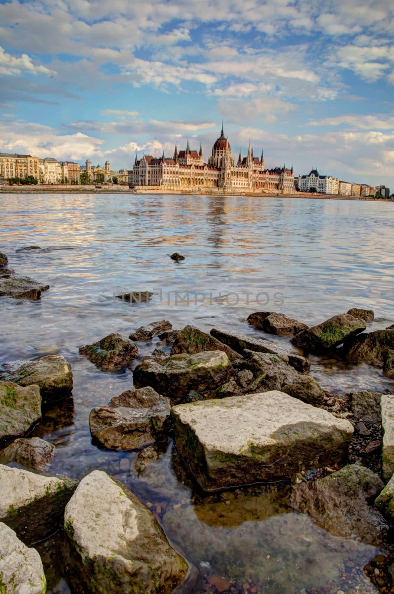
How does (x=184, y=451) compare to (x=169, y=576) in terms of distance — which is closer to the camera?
(x=169, y=576)

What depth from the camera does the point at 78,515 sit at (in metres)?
2.43

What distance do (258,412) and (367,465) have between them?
0.94 metres

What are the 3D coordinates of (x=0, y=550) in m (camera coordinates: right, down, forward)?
(-0.99, 1.28, 2.11)

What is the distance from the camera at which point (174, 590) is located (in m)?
2.35

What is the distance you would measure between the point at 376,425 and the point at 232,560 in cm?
201

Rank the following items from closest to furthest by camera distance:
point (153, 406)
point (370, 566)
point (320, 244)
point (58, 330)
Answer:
point (370, 566) → point (153, 406) → point (58, 330) → point (320, 244)

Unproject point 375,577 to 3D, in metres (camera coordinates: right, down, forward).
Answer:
(1.03, 1.61, 2.41)

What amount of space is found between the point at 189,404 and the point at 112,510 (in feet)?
4.40

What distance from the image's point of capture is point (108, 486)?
8.82 feet

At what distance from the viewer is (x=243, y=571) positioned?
8.20ft

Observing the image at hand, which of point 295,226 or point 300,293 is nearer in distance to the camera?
point 300,293

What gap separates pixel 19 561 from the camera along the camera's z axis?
2.11 meters

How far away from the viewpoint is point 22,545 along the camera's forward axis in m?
2.22

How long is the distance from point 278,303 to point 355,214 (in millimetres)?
52592

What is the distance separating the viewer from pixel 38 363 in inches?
185

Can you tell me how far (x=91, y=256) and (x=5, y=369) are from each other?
10.1 m

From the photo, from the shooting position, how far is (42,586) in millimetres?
2102

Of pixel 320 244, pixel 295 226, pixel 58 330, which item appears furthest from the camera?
pixel 295 226

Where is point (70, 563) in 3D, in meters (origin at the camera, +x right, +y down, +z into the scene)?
(-0.72, 1.53, 2.39)

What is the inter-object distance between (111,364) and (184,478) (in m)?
2.24

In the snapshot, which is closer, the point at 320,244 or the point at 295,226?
the point at 320,244

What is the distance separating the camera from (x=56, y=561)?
2471 millimetres
